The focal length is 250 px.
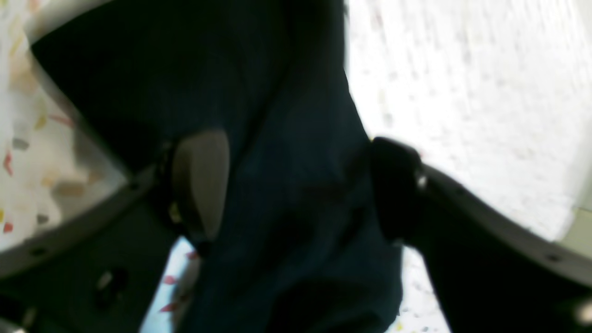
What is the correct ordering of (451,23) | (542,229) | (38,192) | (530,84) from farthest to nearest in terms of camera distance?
1. (542,229)
2. (530,84)
3. (451,23)
4. (38,192)

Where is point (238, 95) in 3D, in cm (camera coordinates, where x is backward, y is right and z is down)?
(-14.2, -3.3, -4.0)

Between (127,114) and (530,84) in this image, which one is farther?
(530,84)

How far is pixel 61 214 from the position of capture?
14.8 cm

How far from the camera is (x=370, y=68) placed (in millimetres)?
207

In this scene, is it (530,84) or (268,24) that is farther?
(530,84)

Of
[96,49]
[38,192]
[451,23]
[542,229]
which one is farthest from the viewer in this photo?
[542,229]

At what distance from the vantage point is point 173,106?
0.431 feet

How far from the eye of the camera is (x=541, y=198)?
1.085 ft

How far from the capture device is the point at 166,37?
12.6 cm

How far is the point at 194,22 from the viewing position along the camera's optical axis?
5.09 inches

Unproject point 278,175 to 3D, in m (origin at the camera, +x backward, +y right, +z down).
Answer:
(-0.156, -0.011, 0.005)

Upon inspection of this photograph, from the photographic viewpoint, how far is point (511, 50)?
0.259 metres

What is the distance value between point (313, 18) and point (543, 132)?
33.2 centimetres

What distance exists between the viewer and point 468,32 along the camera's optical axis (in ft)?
0.772

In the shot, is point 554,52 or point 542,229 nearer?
point 554,52

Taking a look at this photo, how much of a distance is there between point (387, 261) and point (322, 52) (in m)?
0.165

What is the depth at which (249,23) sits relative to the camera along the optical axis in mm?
139

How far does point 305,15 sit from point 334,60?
31mm

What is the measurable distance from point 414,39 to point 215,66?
17.5cm

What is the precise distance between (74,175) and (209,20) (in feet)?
0.366

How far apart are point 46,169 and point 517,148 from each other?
0.429 meters

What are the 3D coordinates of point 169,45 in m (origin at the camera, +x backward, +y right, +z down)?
(-0.127, -0.063, -0.061)
